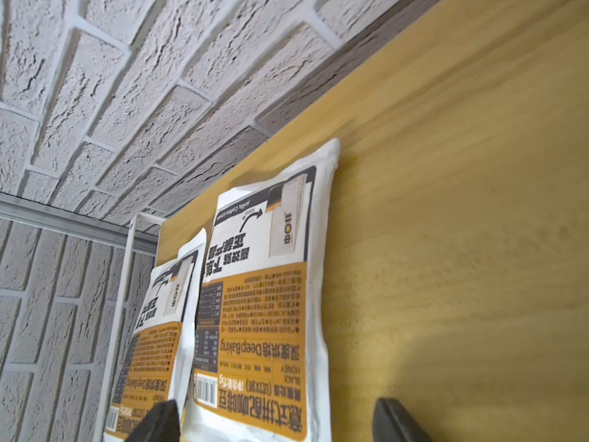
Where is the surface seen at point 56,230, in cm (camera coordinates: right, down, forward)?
(-48.0, 1.8, 63.8)

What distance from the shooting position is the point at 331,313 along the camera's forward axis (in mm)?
121

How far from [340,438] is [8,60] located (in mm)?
415

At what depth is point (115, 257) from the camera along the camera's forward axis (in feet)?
2.344

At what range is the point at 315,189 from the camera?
13.4cm

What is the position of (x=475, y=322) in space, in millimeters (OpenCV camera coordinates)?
(47, 25, 87)

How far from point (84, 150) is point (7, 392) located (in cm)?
42.9

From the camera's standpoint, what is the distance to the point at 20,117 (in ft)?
1.265

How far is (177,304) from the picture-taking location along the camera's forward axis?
18.2 centimetres

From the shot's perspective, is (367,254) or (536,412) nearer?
(536,412)

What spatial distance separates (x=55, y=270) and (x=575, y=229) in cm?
77.8

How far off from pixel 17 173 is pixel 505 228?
65.7 centimetres

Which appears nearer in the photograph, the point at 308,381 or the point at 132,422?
the point at 308,381

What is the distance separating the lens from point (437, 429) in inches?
3.38

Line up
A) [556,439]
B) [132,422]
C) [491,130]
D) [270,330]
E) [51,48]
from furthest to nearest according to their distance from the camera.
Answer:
[51,48] → [132,422] → [270,330] → [491,130] → [556,439]

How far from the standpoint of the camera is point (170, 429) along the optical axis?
85 mm

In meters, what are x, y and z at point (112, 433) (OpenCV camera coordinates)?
(-0.107, 0.116, 0.182)

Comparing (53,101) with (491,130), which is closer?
(491,130)

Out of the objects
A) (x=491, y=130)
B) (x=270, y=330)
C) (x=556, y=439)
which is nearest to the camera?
(x=556, y=439)

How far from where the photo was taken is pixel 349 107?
0.146m

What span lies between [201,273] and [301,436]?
10.4cm

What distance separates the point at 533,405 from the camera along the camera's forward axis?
0.244 feet

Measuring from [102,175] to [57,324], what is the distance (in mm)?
314
